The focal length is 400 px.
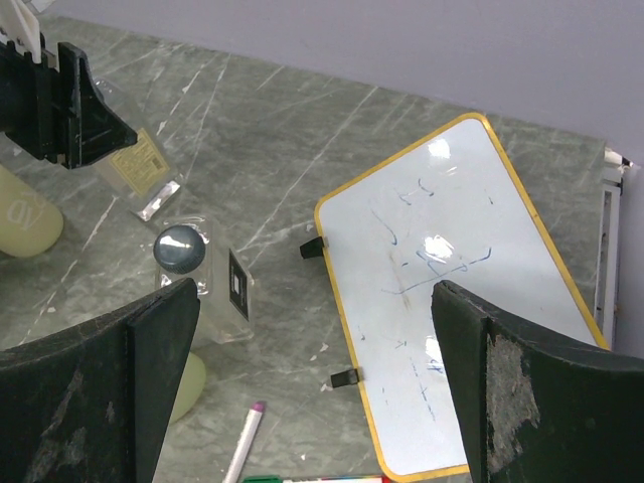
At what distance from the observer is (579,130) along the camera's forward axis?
21.20 inches

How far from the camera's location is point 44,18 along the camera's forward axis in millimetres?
679

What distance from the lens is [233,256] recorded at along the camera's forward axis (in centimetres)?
37.3

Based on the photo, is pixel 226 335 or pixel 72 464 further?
pixel 226 335

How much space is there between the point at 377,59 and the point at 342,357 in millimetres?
405

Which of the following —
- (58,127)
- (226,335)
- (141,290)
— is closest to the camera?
(58,127)

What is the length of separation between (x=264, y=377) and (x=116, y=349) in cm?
35.1

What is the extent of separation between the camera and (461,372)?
0.119 metres

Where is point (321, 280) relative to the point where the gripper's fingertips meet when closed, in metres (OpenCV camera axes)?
(-0.006, 0.032, 0.313)

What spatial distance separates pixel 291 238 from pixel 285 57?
30.4cm

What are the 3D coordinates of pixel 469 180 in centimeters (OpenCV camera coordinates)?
(13.2, -5.5, 37.2)

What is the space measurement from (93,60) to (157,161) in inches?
12.84

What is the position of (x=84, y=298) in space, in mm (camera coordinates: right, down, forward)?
(-289, 70, 462)

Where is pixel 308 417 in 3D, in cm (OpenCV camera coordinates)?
(-2.1, 18.1, 40.0)

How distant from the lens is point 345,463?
381 mm

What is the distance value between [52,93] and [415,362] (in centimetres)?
37.9

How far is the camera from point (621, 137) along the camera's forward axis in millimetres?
523

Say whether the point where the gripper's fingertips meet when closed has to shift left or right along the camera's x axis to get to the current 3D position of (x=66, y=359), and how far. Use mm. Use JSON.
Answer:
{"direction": "left", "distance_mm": 46}

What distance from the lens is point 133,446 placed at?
0.098 metres

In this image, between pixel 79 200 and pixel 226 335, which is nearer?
pixel 226 335

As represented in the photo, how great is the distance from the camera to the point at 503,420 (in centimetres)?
9.2

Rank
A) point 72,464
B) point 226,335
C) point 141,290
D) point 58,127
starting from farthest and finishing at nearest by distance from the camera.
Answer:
point 141,290 → point 226,335 → point 58,127 → point 72,464

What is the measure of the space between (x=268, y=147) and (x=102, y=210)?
0.232 m

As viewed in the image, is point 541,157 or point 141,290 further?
point 541,157

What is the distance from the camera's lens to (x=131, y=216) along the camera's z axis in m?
0.507

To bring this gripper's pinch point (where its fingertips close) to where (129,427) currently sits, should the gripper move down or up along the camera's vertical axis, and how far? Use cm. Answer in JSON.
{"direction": "down", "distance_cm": 2.9}

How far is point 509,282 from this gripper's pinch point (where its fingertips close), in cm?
24.1
